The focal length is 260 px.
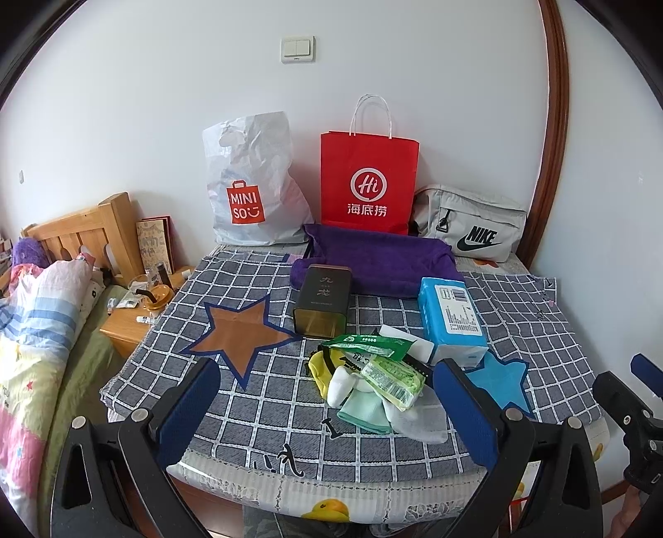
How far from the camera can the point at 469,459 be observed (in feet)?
0.760

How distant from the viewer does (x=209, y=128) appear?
45.7cm

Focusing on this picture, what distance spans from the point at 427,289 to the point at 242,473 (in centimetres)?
39.5

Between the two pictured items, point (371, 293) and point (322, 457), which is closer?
point (322, 457)

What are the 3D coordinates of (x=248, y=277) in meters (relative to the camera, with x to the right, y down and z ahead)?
(-0.167, -0.023, 0.522)

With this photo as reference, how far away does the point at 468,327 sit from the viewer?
0.345 meters

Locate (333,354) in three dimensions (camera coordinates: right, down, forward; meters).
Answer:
(0.008, 0.093, 0.344)

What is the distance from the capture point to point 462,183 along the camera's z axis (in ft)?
2.104

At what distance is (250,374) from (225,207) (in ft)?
1.313

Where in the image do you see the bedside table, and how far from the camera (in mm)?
[136,313], 644 mm

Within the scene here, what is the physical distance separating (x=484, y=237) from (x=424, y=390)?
1.534 ft

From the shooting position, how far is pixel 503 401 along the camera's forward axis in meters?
0.288

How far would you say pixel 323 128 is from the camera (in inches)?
23.03

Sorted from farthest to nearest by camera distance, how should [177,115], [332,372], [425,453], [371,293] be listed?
[177,115] > [371,293] > [332,372] > [425,453]

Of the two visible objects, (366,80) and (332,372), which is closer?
(332,372)

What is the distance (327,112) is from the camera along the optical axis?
1.824ft

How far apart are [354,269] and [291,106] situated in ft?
1.538

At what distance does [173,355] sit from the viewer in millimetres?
343

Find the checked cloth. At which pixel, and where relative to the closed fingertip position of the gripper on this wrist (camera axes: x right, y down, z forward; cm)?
(265, 397), offset (-8.3, 11.2, 18.1)
